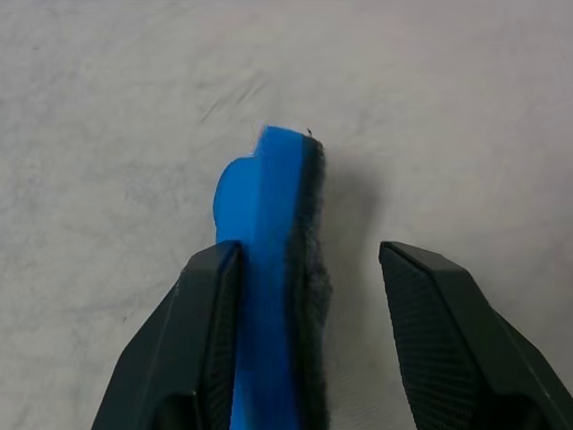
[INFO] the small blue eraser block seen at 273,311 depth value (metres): 0.092
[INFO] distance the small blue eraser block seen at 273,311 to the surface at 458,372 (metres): 0.038
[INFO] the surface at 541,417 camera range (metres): 0.059
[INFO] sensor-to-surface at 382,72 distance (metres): 0.148
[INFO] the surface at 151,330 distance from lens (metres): 0.066
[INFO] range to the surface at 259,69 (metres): 0.146
